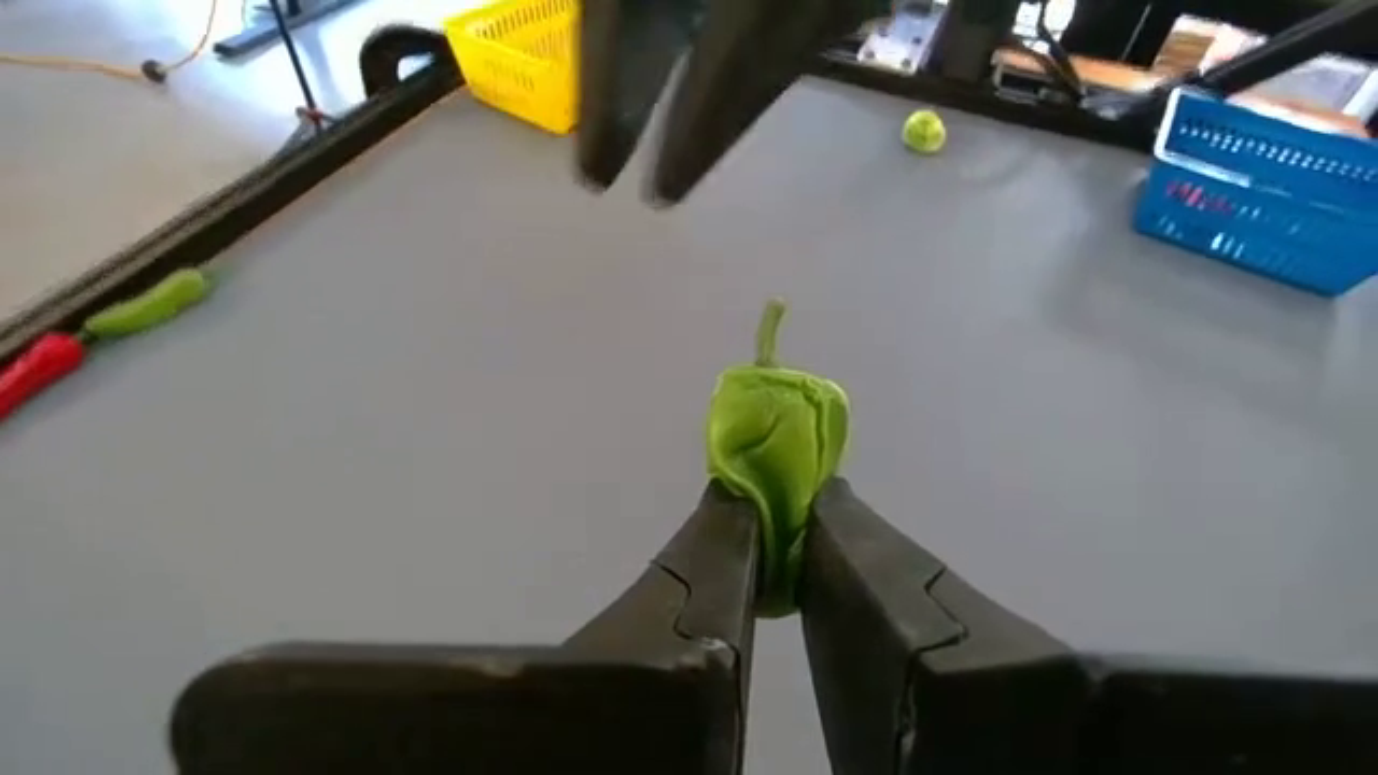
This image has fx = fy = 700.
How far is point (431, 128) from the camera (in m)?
0.49
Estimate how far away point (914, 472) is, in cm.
31.7
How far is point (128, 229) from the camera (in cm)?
169.8
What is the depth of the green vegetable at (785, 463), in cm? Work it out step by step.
True size ~ 1.9 cm
Endpoints: (707, 440), (831, 477)
Size in pixels = sqrt((831 - 707)**2 + (477 - 440)**2) = 129 px
Distance = focal length * true size / size in pixels = 700 * 1.9 / 129 = 10.3 cm
